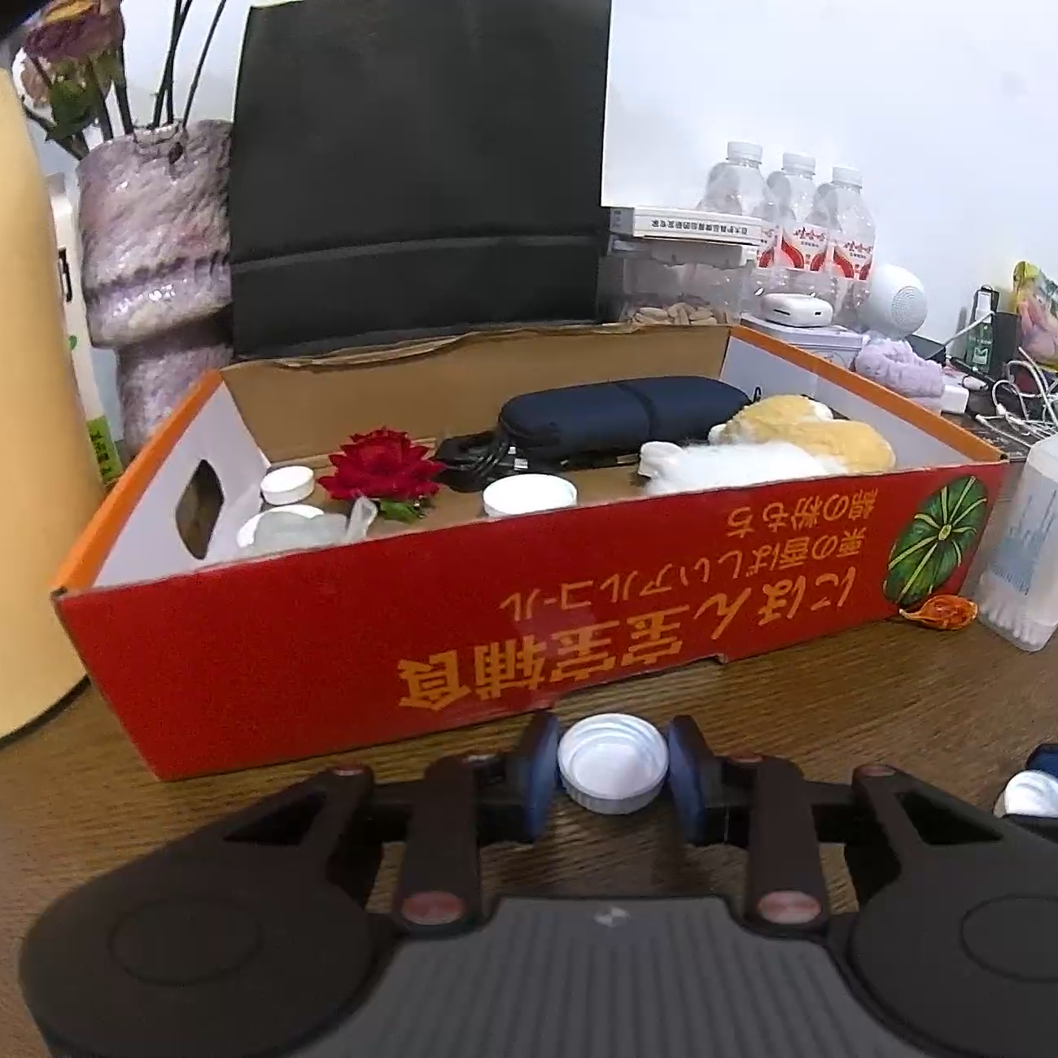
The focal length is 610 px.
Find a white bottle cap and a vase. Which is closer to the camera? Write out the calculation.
White bottle cap: at (612, 752), depth ≈ 14.9 cm
Vase: at (155, 243), depth ≈ 25.1 cm
Comparison: 14.9 < 25.1
Answer: white bottle cap
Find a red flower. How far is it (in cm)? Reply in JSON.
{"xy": [380, 472], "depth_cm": 26.1}
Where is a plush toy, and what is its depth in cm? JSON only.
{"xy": [784, 452], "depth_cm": 23.2}
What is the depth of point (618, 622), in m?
0.17
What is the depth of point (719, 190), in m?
0.46
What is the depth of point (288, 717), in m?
0.14
